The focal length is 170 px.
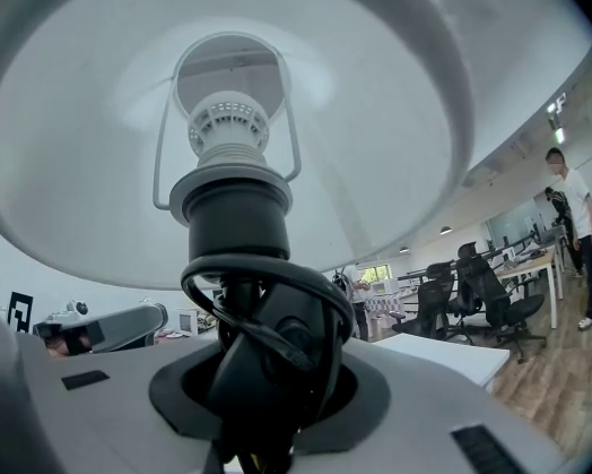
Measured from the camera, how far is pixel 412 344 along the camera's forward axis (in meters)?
0.651

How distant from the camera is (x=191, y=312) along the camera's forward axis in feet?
4.008

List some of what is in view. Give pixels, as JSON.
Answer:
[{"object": "black stem", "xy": [236, 218]}, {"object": "white shade", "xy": [59, 152]}, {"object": "white socket", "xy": [232, 129]}, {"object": "black cord", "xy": [299, 274]}]

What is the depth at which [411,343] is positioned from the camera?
66.8 cm

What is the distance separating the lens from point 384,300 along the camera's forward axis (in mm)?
2479
